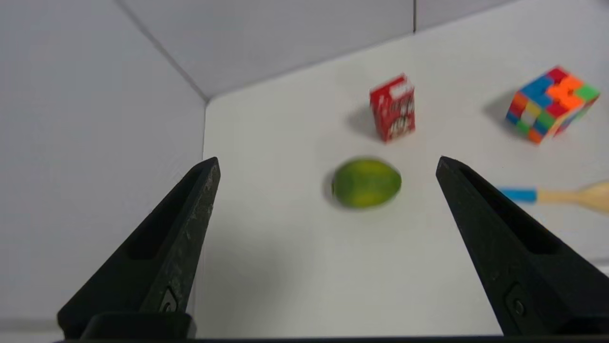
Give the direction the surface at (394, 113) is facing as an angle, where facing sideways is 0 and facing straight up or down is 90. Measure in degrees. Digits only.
1
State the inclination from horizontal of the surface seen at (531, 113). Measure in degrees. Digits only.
89
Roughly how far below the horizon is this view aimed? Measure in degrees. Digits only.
57
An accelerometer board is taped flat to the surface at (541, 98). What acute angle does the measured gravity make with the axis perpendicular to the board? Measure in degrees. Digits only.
2
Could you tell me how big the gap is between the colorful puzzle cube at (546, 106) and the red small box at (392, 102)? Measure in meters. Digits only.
0.113
